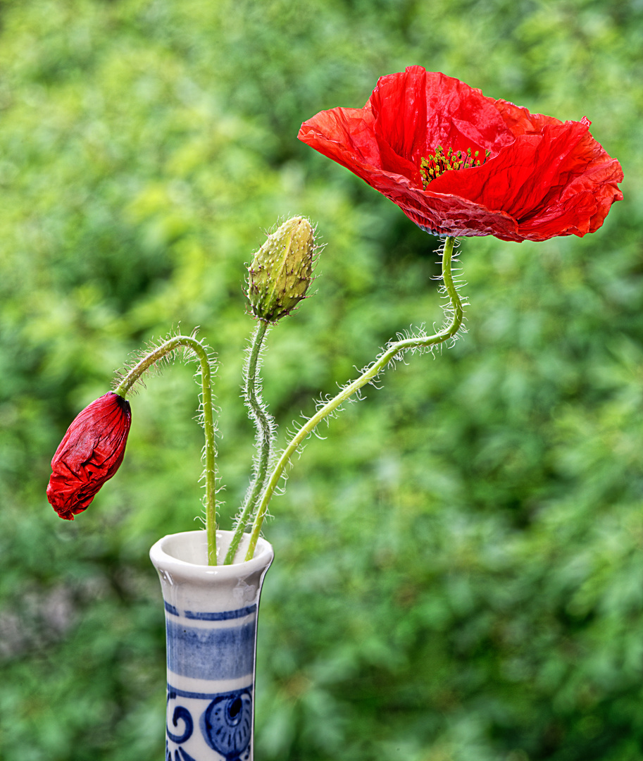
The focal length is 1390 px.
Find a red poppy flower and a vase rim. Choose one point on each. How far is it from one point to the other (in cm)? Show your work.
Red poppy flower: pixel (470, 160), depth: about 34.7 cm
Vase rim: pixel (206, 570), depth: about 33.9 cm
Offset in the image plane: about 12.0 cm
Depth offset = 34.7 - 33.9 = 0.8 cm
Total distance = sqrt(offset in the image plane^2 + depth offset^2) = sqrt(12.0^2 + 0.8^2) = 12.0 cm
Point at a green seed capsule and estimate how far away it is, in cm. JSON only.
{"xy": [282, 270], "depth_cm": 33.5}
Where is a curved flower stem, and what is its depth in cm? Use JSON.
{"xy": [362, 381], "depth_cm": 33.7}
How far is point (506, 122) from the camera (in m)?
0.357
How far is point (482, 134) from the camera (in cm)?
35.4
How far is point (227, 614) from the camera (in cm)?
34.6
